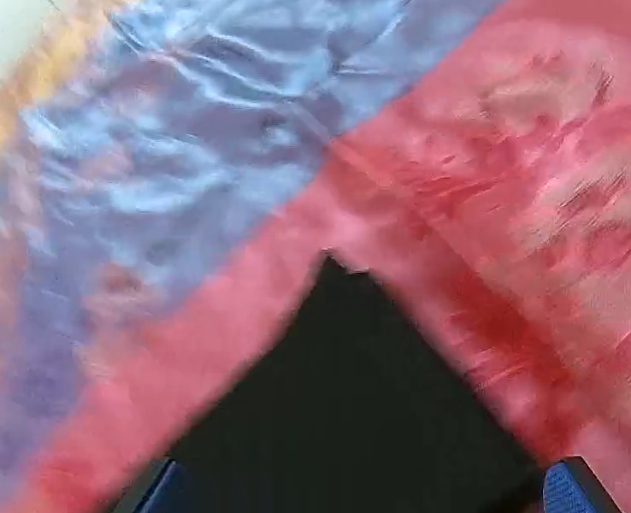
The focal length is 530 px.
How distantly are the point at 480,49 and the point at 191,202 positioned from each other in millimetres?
218

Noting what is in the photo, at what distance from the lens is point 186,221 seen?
14.22 inches

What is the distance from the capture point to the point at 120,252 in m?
0.398

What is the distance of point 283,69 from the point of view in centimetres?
38.6

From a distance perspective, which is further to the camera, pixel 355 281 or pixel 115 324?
pixel 115 324

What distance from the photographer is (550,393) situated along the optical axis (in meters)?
0.165

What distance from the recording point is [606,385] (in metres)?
0.153

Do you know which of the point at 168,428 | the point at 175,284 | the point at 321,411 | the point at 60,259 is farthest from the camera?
the point at 60,259

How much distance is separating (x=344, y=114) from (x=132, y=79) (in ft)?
1.169

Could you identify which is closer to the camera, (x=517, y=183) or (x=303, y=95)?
(x=517, y=183)

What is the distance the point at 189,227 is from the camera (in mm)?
357

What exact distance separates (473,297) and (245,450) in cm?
12.1

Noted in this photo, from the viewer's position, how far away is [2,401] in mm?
418

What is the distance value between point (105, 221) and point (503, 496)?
38.9cm

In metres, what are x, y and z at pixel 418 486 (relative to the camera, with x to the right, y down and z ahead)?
(0.036, 0.080, 0.171)

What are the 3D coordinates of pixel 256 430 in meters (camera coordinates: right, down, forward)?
(-0.028, 0.077, 0.228)

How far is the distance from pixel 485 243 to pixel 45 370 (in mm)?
358

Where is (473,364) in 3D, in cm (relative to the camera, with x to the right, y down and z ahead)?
(5.9, 4.0, 19.1)

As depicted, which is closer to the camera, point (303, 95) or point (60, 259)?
point (303, 95)

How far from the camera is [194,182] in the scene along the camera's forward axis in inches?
14.90

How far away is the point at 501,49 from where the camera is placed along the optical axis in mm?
267

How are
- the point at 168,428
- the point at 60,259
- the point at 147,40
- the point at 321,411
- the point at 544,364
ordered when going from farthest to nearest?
the point at 147,40
the point at 60,259
the point at 168,428
the point at 321,411
the point at 544,364

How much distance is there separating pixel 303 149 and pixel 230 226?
66 mm
